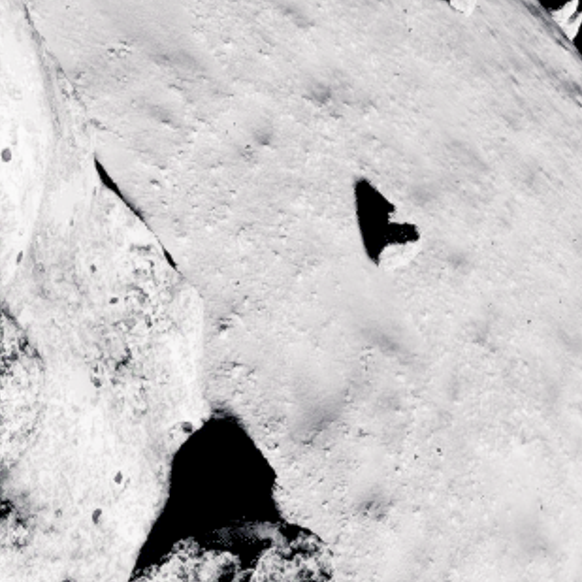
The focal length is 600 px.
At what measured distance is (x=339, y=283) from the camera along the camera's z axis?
287 inches

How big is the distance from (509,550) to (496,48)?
32.0ft

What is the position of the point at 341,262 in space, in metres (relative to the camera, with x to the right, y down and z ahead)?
(0.55, -0.27, 7.44)

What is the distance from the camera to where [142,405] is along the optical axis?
171 inches

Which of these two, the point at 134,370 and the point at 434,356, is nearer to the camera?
the point at 134,370

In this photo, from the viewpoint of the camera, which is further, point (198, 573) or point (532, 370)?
point (532, 370)

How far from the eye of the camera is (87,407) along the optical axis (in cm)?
363

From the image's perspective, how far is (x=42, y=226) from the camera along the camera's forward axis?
3.34 m

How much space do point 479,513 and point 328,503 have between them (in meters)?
2.90

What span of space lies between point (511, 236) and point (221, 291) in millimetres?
6841

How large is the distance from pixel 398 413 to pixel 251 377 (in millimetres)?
2337

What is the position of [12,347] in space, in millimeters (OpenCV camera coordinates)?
(-1433, 292, 2920)

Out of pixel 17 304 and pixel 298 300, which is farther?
pixel 298 300

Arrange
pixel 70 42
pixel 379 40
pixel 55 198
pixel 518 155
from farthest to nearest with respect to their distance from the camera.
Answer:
pixel 518 155, pixel 379 40, pixel 70 42, pixel 55 198

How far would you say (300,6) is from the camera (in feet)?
28.0

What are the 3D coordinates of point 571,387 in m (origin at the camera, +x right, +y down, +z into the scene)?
(4.87, 1.81, 11.29)

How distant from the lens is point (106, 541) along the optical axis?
3.65 meters

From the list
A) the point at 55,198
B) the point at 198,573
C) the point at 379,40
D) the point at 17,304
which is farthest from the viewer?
the point at 379,40

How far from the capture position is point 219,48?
713 cm

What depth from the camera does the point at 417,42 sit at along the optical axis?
1064 cm

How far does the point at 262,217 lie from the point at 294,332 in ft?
4.22

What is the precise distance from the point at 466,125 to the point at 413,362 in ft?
16.2

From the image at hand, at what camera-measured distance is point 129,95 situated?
5949 millimetres
